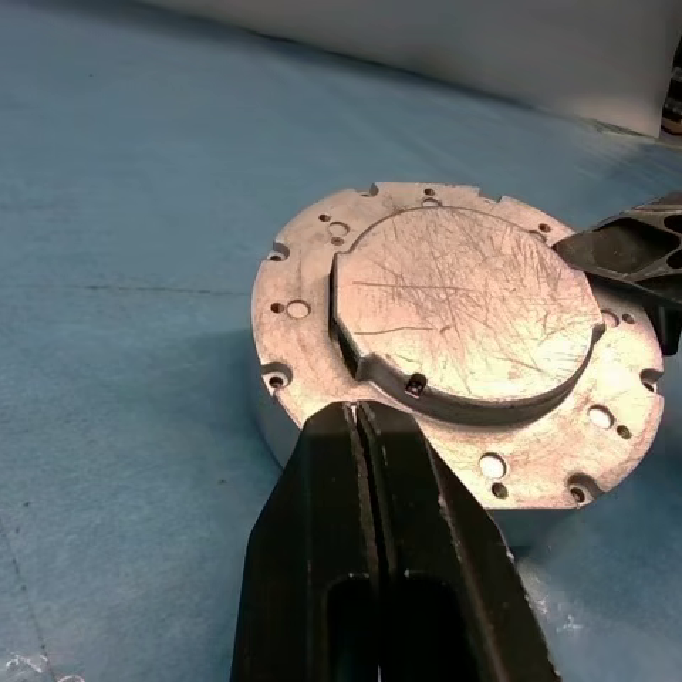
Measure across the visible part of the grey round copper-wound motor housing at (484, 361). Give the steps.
Real span ≈ 9.4 cm
Opposite edges: (256, 281), (658, 422)
Span in pixels = sqrt((658 - 256)^2 + (422 - 281)^2) = 426 px
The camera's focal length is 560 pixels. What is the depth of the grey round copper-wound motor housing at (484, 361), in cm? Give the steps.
Depth = focal length * real span / span in pixels = 560 * 9.4 / 426 = 12.4 cm
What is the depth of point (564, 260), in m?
0.137
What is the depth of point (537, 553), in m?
0.142
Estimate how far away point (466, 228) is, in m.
0.141
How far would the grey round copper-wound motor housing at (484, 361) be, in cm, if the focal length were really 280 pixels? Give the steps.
Depth = focal length * real span / span in pixels = 280 * 9.4 / 426 = 6.2 cm
